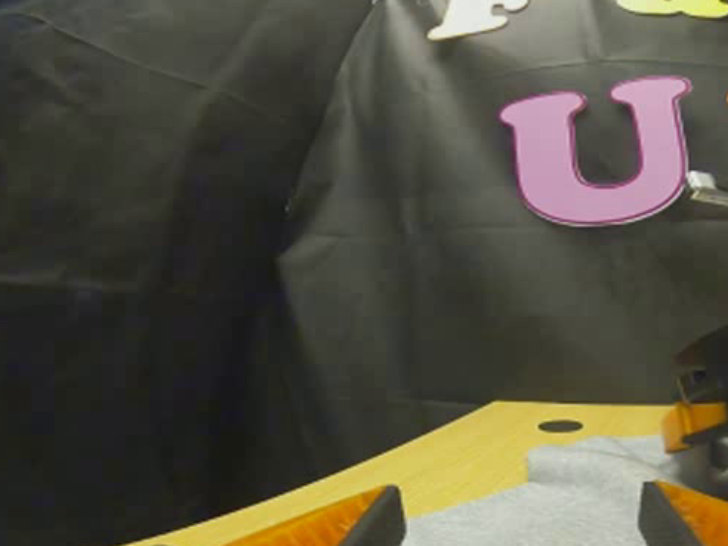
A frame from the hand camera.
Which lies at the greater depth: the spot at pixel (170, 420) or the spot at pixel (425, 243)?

the spot at pixel (425, 243)

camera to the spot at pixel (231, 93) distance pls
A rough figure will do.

705 millimeters

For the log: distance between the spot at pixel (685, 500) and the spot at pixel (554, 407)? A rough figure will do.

545 millimeters

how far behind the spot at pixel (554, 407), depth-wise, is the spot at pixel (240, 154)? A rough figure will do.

159 millimeters

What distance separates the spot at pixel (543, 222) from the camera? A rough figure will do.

672 millimeters

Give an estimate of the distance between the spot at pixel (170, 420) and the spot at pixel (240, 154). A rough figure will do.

474 millimeters

